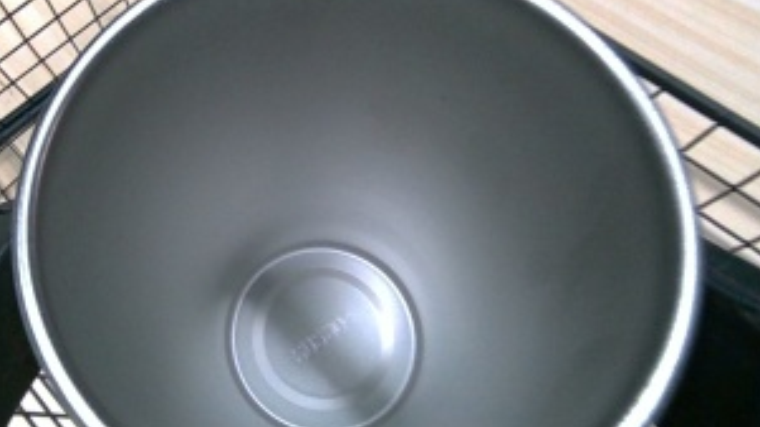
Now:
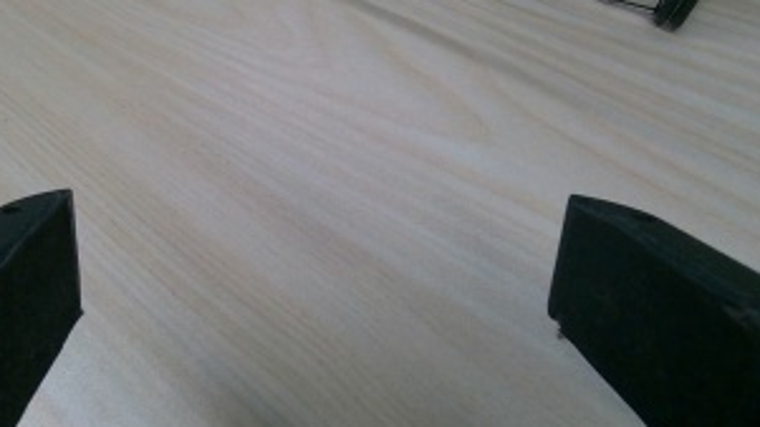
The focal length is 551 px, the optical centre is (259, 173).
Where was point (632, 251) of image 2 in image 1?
on the gripper
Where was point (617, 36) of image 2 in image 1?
out of view
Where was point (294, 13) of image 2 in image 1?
out of view
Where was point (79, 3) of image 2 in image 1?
out of view
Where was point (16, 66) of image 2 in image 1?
out of view
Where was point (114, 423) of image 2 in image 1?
out of view
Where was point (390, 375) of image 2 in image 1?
out of view
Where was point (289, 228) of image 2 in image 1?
out of view
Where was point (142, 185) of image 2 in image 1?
out of view
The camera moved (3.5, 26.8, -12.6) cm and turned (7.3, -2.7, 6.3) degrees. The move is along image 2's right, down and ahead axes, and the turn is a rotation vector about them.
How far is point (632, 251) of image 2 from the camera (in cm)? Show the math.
In image 1: it moves with the camera, so can't triangulate
Depth by eye: about 7.5 cm
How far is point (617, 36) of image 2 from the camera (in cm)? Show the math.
In image 1: out of view, so can't triangulate
Depth by eye: about 17.2 cm
